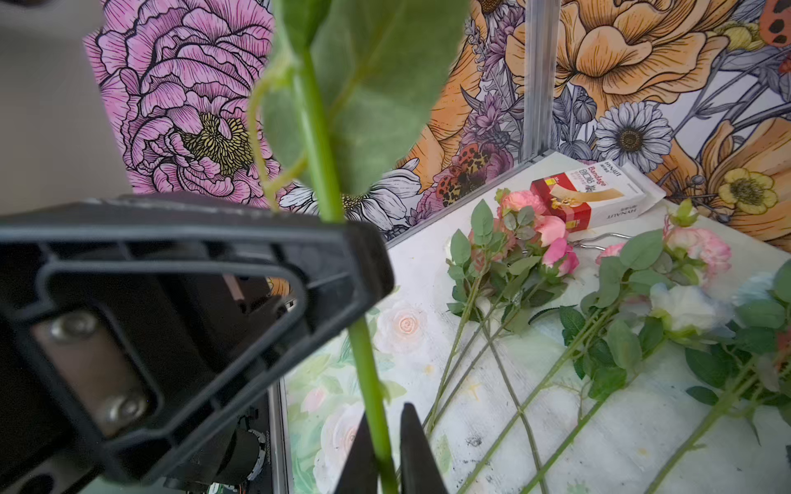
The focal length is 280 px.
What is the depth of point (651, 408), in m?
0.303
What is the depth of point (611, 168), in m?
0.468
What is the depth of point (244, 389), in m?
0.063
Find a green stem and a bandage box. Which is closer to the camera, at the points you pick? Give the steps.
Green stem: at (539, 476), depth ~ 29.4 cm
Bandage box: at (600, 194), depth ~ 44.7 cm
Comparison: 29.4 < 44.7
Answer: green stem
